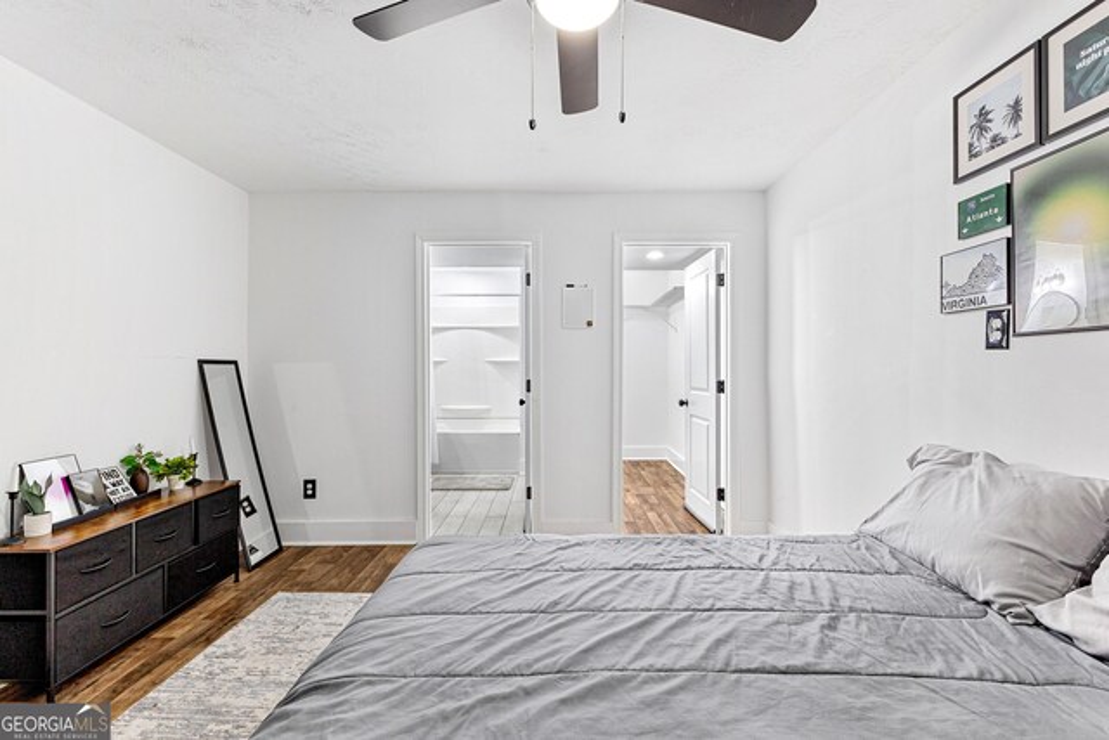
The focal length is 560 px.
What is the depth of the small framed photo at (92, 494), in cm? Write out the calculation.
Edges: (81, 471), (98, 513)
Physical span: about 21.1 cm
Span in the image = sqrt((98 - 81)^2 + (513 - 471)^2) = 45 px
Distance = focal length * physical span / span in the image = 560 * 21.1 / 45 = 262.6 cm
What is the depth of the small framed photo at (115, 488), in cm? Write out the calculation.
Edges: (106, 466), (125, 502)
Physical span: about 20.2 cm
Span in the image = sqrt((125 - 106)^2 + (502 - 466)^2) = 41 px
Distance = focal length * physical span / span in the image = 560 * 20.2 / 41 = 275.9 cm
